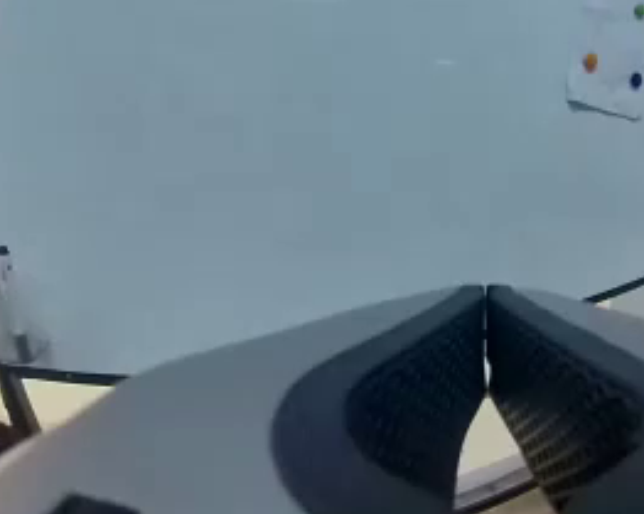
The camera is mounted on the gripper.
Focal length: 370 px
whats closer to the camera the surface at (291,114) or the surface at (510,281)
the surface at (291,114)
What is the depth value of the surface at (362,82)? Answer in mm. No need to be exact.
about 443 mm
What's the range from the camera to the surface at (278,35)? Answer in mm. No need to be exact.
about 419 mm
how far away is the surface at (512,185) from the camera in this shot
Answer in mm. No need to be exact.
about 505 mm
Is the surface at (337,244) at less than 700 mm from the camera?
yes
